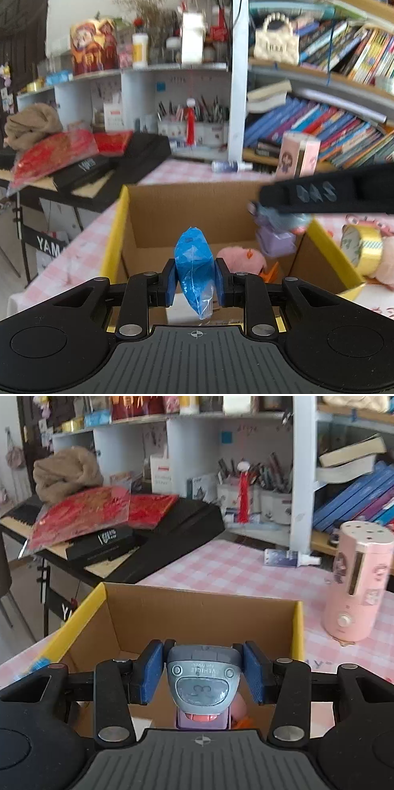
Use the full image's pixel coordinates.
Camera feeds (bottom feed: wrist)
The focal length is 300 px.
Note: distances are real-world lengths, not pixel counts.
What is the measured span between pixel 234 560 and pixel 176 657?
1.689 ft

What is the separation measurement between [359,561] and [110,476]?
980 mm

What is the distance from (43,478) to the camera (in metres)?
0.98

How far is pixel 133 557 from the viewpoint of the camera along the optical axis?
0.61 metres

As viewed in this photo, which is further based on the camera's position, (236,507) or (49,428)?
(49,428)

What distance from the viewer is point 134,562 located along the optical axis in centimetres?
59.3

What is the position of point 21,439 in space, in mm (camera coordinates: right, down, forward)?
(-1442, -1223, 1871)

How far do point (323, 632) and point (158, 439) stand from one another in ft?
3.23

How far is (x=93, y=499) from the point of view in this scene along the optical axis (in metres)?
0.84

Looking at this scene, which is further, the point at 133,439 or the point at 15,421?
the point at 15,421

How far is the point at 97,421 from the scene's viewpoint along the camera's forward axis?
928mm

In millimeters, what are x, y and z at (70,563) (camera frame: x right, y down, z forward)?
(-269, -60, 587)

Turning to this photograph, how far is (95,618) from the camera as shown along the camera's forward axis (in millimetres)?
335

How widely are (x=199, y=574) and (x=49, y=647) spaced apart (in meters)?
0.36

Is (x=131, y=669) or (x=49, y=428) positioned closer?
(x=131, y=669)

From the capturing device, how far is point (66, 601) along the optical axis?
45.79 inches

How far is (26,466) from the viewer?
2.00m
